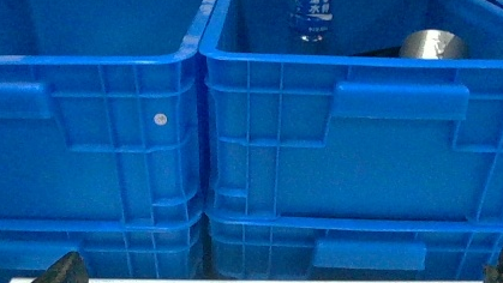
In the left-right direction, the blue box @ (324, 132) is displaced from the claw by 5.8 cm to the right.
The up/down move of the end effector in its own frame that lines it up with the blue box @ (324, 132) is 11.2 cm down.
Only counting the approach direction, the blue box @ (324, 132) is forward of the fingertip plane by 28.1 cm.
